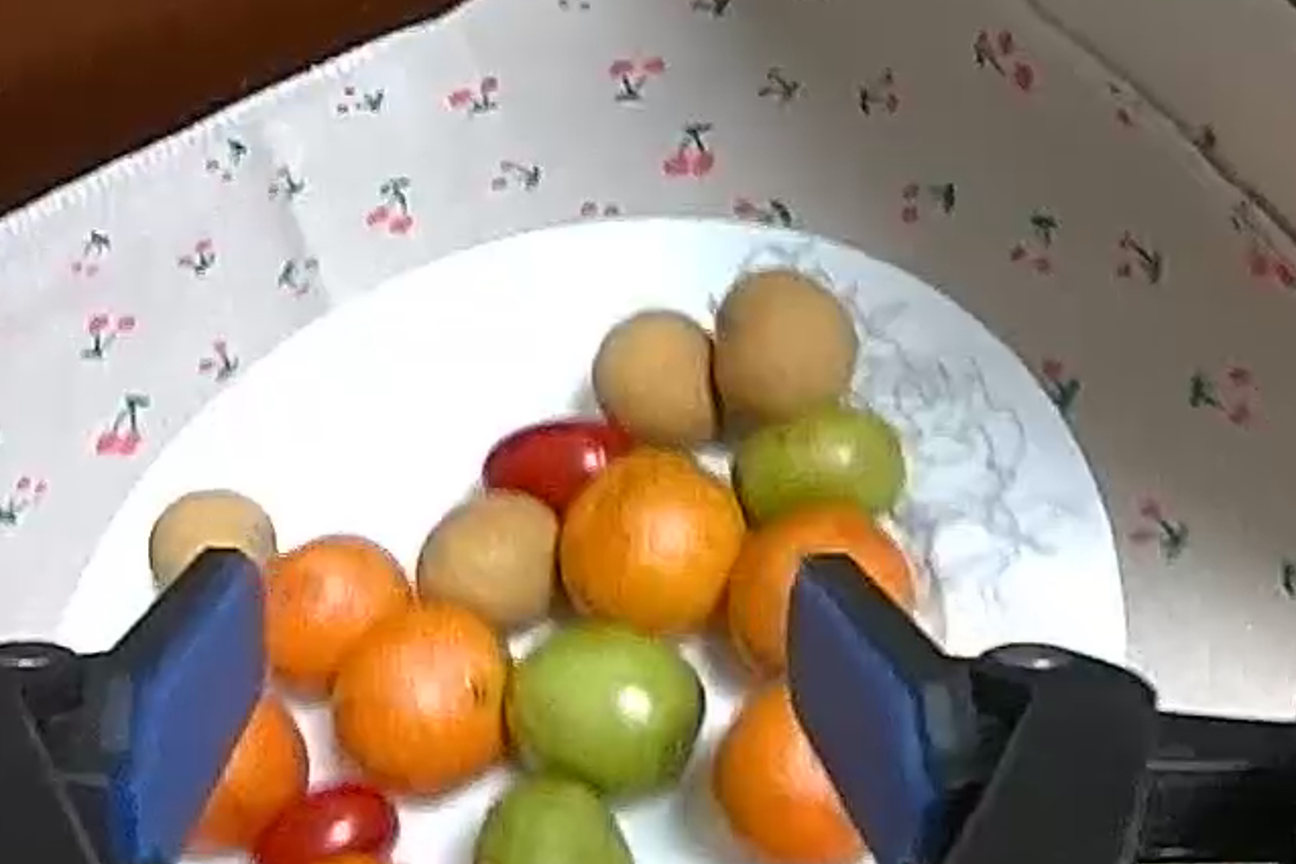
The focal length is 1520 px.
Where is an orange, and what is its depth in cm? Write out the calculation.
Pixel: (645, 535)
Opposite edges: (628, 624), (673, 453)
Span in pixels = √((673 − 628)² + (624 − 453)²) = 177 px
Real span ≈ 3.1 cm
Distance = focal length × real span / span in pixels = 1520 × 3.1 / 177 = 26.6 cm
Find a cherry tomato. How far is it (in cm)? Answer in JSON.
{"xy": [330, 820], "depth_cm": 24.4}
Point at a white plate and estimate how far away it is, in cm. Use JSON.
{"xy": [363, 425], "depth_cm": 32.4}
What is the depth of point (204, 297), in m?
0.385
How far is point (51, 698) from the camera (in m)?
0.091
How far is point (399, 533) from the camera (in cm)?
30.5
